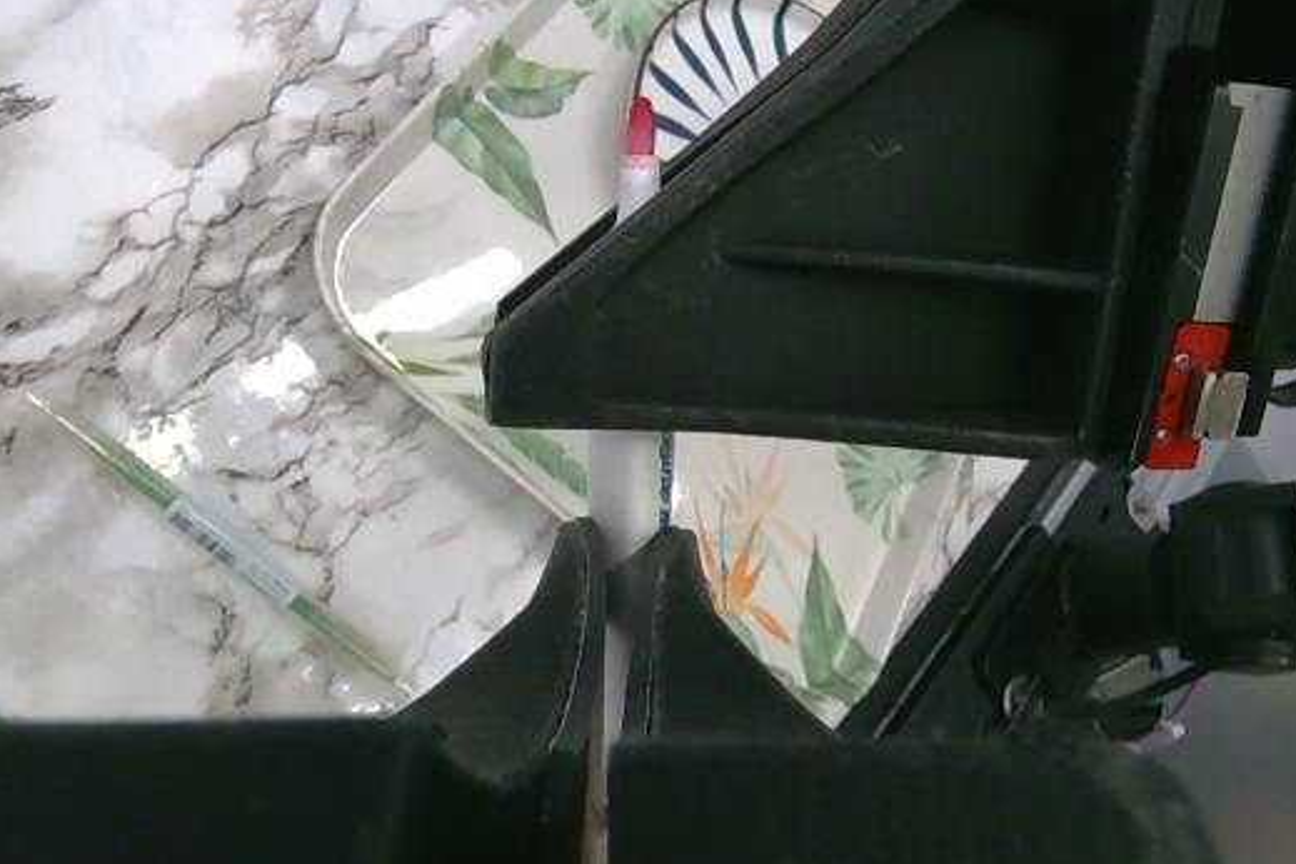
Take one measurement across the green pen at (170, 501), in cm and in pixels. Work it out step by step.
Physical size ≈ 14.2 cm
Endpoints: (30, 394), (389, 669)
Size in the image = √((389 − 30)² + (669 − 394)²) = 452 px
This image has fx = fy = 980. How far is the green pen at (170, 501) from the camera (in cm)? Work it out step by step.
Depth = focal length × physical size ÷ size in the image = 980 × 14.2 ÷ 452 = 30.8 cm
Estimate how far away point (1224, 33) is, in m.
0.12
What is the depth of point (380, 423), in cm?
35.7
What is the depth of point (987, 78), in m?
0.13
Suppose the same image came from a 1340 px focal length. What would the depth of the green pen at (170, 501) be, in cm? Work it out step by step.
Depth = focal length × physical size ÷ size in the image = 1340 × 14.2 ÷ 452 = 42.1 cm
